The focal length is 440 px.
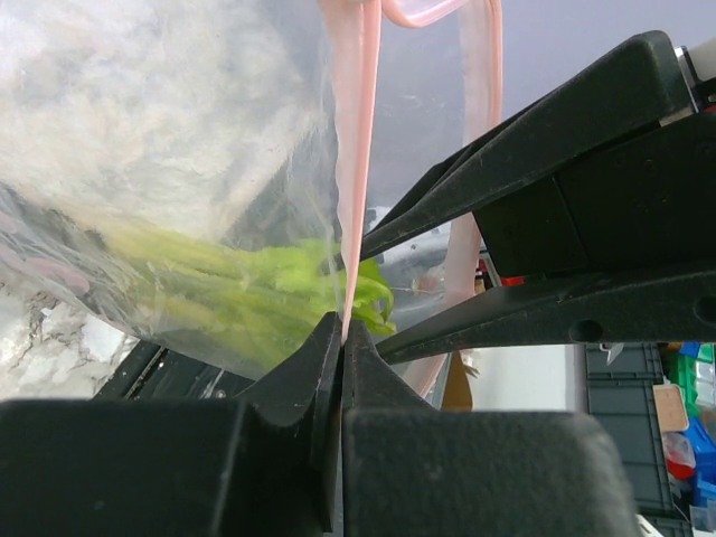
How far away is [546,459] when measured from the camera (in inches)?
1.22

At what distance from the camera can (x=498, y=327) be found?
144mm

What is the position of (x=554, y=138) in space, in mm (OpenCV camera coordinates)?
(56, -39, 125)

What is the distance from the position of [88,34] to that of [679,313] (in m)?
0.478

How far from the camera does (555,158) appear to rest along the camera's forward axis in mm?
126

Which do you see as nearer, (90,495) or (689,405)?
(90,495)

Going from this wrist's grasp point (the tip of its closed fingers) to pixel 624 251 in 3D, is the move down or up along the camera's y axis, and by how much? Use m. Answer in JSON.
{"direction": "up", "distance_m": 0.026}

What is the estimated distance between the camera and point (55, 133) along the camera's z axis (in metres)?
0.356

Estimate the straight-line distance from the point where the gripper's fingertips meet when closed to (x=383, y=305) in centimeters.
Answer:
4.3

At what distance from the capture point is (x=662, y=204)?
0.120m

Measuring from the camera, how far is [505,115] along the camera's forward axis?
0.648 m

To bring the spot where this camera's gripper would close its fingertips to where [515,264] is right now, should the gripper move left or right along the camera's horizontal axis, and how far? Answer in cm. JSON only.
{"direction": "right", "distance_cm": 6.6}

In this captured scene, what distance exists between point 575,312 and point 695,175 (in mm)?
48

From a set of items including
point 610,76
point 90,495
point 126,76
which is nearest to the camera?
point 90,495

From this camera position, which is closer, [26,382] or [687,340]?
[687,340]

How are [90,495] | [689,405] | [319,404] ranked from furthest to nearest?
[689,405]
[319,404]
[90,495]

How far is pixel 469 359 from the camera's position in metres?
2.741

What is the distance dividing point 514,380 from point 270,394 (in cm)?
261.3

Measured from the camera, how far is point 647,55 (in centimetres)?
10.6

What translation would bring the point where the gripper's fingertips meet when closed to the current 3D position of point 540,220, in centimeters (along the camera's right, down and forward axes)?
(6.8, -3.7, 0.1)

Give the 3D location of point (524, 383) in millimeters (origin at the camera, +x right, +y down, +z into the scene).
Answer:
(906, 607, 2425)

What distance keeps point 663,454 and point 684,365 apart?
19.60 inches

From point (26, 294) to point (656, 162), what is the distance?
0.387 m

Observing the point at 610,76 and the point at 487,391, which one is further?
the point at 487,391

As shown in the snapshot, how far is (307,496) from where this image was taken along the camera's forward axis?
2.46 inches

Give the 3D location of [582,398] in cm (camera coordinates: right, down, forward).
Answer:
(110.6, 62.5, 217.4)

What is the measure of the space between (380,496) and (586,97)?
124 mm
